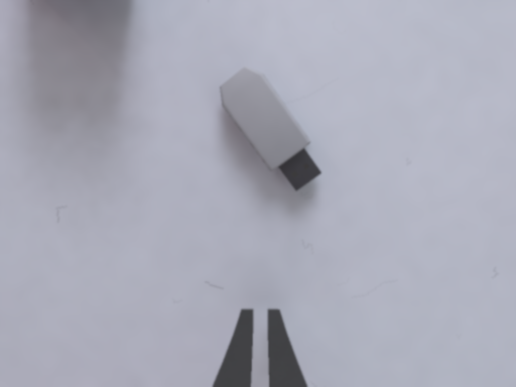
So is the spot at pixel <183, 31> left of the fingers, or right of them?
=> left
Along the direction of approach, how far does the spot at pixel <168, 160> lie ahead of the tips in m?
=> about 0.008 meters
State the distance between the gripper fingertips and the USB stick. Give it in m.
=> about 0.077 meters
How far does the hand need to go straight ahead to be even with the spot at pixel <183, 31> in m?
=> about 0.008 meters
